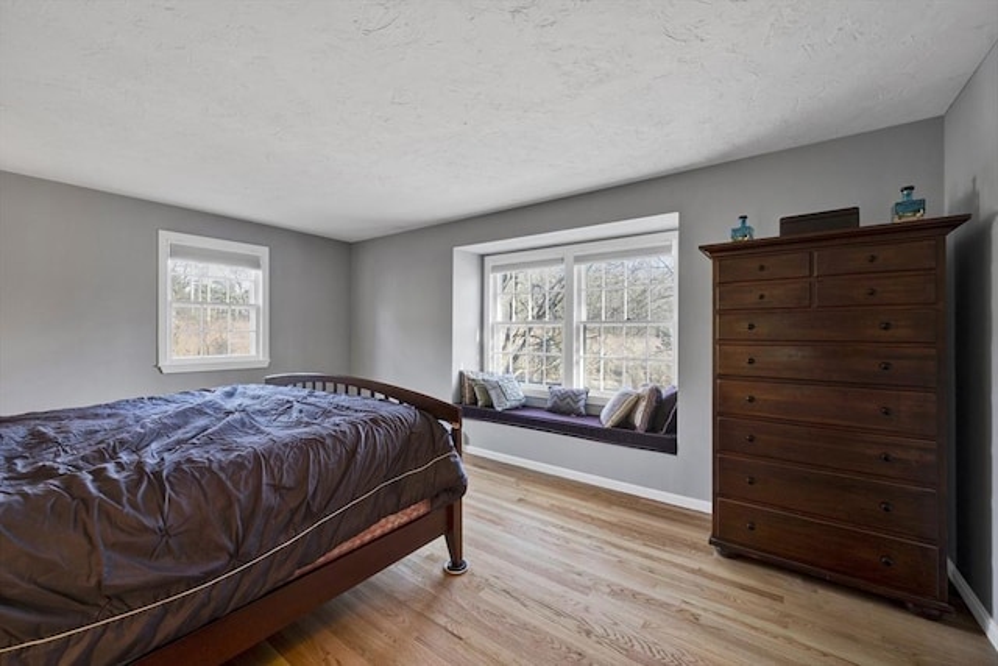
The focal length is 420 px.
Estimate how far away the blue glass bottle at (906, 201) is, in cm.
196.6
